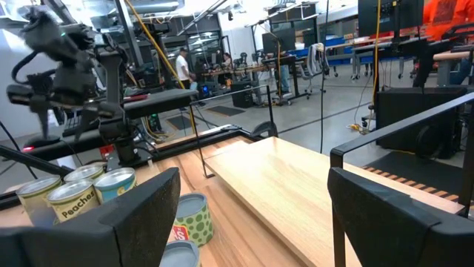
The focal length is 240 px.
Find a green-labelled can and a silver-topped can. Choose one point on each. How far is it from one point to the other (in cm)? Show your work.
Green-labelled can: pixel (193, 228), depth: about 34.3 cm
Silver-topped can: pixel (115, 182), depth: about 39.3 cm
Difference in the image plane: about 14.8 cm
Depth difference = 39.3 - 34.3 = 5.0 cm
Distance = sqrt(difference in the image plane^2 + depth difference^2) = sqrt(14.8^2 + 5.0^2) = 15.6 cm
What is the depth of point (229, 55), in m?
4.590
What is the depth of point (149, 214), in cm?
7.5
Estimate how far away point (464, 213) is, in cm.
28.1
